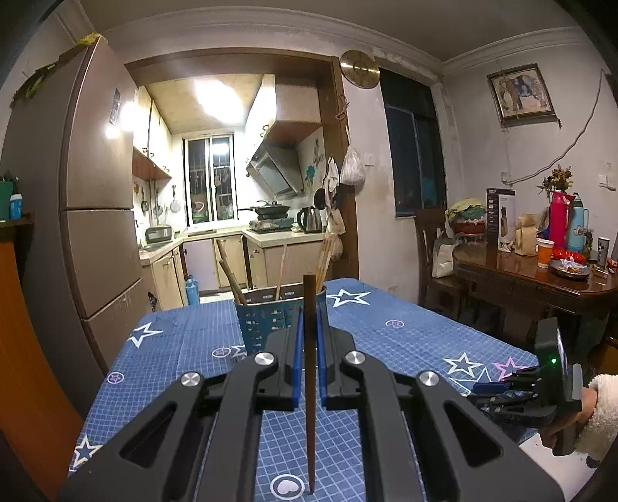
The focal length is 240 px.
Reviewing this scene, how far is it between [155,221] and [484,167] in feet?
12.929

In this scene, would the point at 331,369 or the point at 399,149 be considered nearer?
the point at 331,369

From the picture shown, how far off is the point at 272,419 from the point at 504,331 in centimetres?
139.9

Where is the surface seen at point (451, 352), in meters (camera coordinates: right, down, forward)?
(0.264, 0.181, 0.360)

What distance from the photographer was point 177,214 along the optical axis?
294.4cm

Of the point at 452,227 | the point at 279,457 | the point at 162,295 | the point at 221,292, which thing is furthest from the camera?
the point at 221,292

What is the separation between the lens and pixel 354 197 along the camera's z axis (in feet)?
4.871

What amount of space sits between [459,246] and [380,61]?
164.5 cm

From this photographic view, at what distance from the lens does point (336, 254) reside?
62.57 inches

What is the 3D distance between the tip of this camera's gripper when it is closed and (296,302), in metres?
0.232

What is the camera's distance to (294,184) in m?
2.238

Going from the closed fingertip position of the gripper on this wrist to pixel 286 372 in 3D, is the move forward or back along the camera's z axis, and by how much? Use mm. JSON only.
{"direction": "back", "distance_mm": 54}

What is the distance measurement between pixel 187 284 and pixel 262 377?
2741 millimetres

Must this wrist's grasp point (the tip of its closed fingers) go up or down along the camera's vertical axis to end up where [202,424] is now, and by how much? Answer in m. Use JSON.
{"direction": "down", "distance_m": 0.019}

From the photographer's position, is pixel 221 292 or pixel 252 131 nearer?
pixel 252 131

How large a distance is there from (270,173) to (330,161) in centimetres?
115.1

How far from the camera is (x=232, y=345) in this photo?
0.476 metres

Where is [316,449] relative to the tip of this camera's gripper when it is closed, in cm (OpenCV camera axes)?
(0.8, 19.8, 8.4)

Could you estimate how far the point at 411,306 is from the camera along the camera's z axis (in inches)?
23.00

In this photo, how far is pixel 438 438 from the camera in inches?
1.61

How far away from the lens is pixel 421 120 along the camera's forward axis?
5.835ft

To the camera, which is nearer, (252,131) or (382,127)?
(382,127)

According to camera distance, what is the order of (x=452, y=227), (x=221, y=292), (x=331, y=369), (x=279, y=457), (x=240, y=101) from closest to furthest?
(x=331, y=369)
(x=279, y=457)
(x=452, y=227)
(x=240, y=101)
(x=221, y=292)

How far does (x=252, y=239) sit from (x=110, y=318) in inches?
57.99

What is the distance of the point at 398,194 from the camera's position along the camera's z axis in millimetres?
1686

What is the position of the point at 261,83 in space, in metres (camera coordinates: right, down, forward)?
(-0.484, -1.708, 1.871)

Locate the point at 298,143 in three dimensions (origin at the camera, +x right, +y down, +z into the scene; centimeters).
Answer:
(-11.4, -110.3, 215.8)
